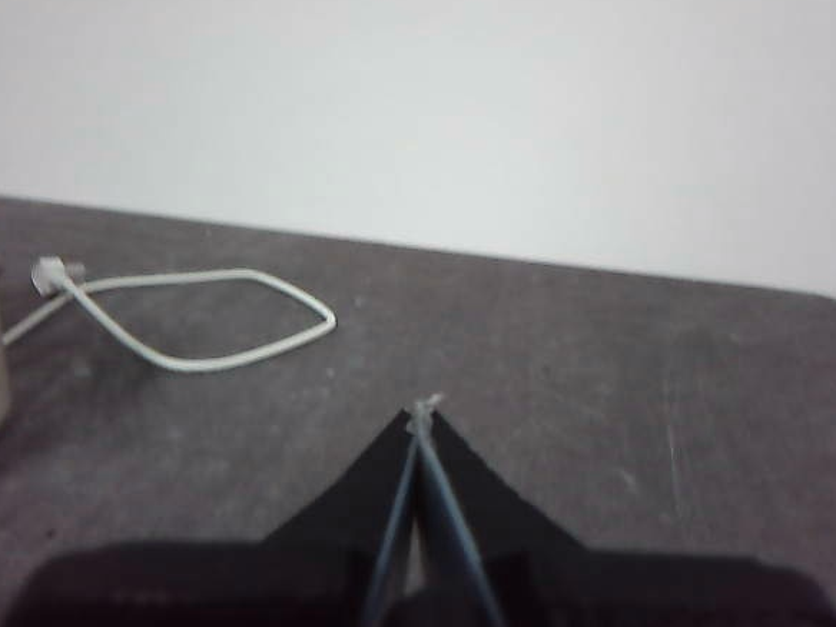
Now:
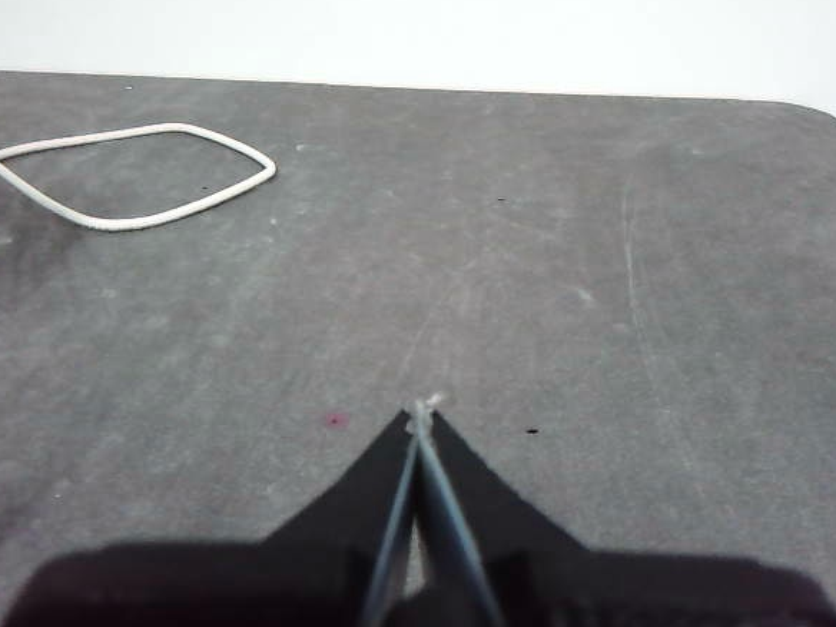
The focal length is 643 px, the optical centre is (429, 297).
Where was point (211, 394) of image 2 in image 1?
hidden
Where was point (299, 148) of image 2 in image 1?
[358, 303]
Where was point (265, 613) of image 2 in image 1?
on the gripper
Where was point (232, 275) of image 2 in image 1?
[289, 425]
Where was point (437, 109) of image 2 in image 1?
[486, 275]
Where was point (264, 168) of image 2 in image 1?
[324, 320]
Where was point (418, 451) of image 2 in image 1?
on the gripper
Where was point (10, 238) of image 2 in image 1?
[89, 371]
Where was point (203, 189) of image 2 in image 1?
[268, 337]
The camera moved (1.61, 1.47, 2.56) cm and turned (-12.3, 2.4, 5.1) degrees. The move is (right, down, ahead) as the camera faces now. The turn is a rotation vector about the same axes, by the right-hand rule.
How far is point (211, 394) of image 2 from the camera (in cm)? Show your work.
In image 1: hidden, so can't triangulate
Depth by eye: about 30.3 cm
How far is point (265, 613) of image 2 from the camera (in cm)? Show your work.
In image 1: it moves with the camera, so can't triangulate
Depth by eye: about 5.3 cm
